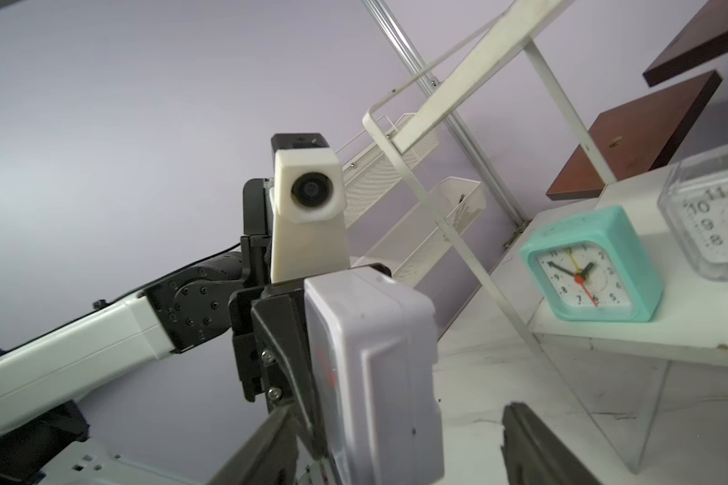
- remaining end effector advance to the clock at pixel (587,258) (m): 0.106
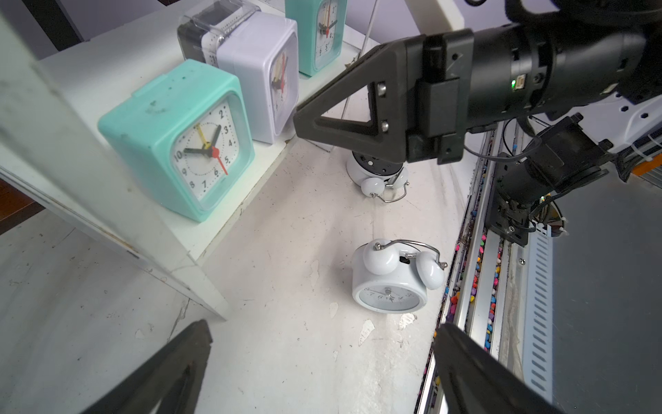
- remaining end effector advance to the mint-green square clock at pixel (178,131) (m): 0.041
